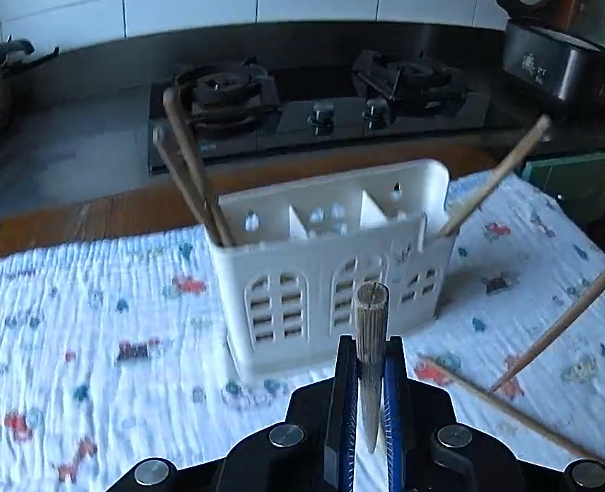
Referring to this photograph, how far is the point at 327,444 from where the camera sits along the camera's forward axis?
7.9cm

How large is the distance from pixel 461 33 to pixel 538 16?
0.242 metres

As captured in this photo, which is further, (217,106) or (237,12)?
(237,12)

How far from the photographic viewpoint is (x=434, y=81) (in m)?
0.896

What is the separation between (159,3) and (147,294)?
2.584 feet

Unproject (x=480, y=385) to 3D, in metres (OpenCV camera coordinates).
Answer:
(0.148, 0.121, 0.337)

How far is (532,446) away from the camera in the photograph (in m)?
0.287

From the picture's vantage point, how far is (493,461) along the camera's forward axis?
6.7 centimetres

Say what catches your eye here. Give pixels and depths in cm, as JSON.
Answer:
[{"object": "patterned cloth", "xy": [84, 383], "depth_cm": 34.3}, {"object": "gas hob", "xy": [318, 107], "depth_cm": 76.4}, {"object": "rice cooker", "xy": [550, 59], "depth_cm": 84.4}, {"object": "chopstick", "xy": [371, 334], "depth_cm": 10.4}, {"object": "white holder", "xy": [332, 263], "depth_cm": 29.2}]

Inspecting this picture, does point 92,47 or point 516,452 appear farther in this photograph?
point 92,47

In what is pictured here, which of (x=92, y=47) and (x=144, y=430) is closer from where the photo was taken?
(x=144, y=430)

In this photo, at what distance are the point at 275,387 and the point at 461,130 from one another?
65.1 cm

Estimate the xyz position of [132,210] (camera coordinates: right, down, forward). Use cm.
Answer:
(-22.6, -4.5, 54.7)

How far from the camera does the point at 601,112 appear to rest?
0.901 metres

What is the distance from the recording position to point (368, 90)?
0.934 m

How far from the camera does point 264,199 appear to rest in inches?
12.54

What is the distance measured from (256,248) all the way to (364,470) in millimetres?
177

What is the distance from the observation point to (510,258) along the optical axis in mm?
470
